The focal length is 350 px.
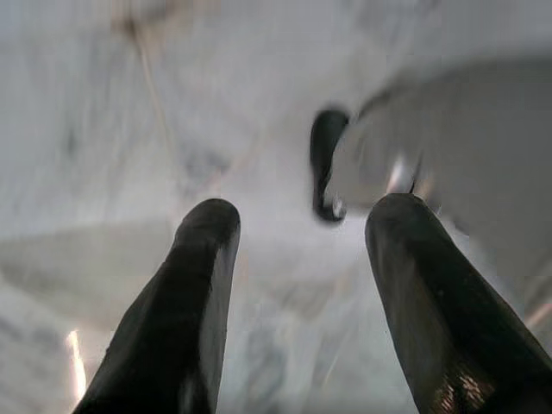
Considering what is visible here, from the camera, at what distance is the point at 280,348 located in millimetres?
689

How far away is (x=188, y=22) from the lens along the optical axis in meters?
0.52

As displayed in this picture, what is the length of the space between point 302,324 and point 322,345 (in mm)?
65

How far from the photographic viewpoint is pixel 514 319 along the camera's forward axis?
0.202 ft

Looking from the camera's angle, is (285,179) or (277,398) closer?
(285,179)

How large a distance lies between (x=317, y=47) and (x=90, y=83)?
0.36 m

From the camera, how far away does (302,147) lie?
57.5cm

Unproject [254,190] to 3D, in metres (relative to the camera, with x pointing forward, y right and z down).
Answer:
(0.600, -0.042, -0.031)

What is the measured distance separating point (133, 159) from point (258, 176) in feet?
0.70

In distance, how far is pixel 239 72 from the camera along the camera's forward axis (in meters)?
0.54

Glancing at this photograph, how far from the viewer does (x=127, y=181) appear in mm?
590

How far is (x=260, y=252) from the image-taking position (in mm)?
631

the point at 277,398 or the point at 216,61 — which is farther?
the point at 277,398

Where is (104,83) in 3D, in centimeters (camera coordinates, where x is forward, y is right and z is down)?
(54.6, -27.9, -19.9)

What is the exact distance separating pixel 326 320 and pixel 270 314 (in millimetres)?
110

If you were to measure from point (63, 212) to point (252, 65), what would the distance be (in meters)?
0.41

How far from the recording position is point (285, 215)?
1.999 feet

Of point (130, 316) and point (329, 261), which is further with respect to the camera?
point (329, 261)

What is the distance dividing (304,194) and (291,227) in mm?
64

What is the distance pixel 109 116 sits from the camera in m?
0.56

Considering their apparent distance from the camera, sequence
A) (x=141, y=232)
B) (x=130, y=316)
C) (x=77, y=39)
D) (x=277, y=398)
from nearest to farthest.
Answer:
1. (x=130, y=316)
2. (x=77, y=39)
3. (x=141, y=232)
4. (x=277, y=398)

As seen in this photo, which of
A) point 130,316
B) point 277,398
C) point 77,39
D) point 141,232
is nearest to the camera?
point 130,316

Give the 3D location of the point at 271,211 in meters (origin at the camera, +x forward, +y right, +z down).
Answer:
(0.609, -0.014, 0.006)
